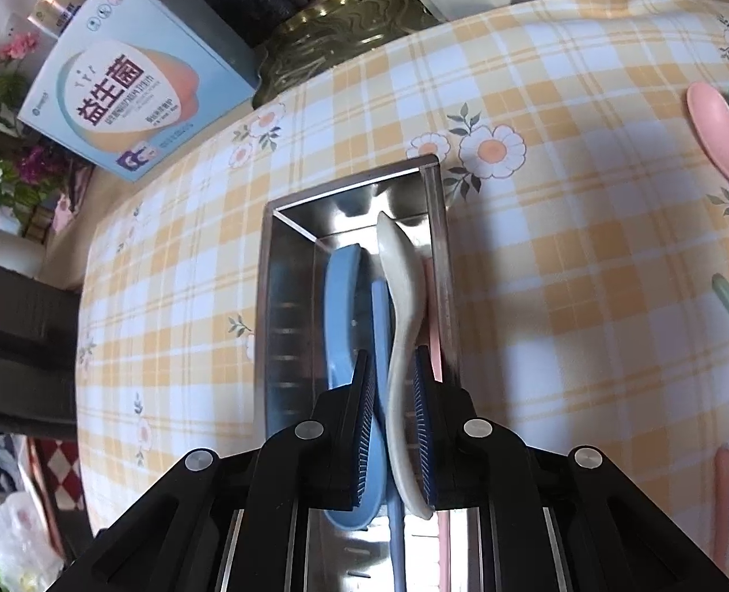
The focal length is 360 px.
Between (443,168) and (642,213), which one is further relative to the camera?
(443,168)

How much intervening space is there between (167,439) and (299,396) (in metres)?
0.15

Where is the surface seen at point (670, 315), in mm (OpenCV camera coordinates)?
(140, 12, 119)

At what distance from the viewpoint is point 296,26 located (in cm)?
36.0

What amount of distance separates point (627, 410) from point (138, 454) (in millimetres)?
361

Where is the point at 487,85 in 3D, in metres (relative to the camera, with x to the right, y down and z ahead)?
(0.077, -0.134, 0.188)

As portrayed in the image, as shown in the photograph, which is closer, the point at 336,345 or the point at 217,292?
the point at 336,345

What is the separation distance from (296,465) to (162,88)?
0.42m

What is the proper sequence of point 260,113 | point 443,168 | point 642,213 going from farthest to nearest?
point 260,113 > point 443,168 > point 642,213

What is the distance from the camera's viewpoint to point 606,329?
0.436ft

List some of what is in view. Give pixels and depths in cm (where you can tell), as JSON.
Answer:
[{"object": "blue spoon", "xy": [341, 315], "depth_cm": 17.2}, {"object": "white spoon", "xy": [403, 332]}, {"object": "steel tray", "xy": [279, 321], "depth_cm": 17.5}]

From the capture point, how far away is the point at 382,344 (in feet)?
0.55

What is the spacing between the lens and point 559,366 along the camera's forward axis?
0.14m

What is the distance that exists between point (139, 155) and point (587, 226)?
1.698ft

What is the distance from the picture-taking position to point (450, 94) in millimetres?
199

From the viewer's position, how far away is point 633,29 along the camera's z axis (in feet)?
0.46

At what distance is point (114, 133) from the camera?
34.4cm

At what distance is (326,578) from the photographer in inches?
6.19
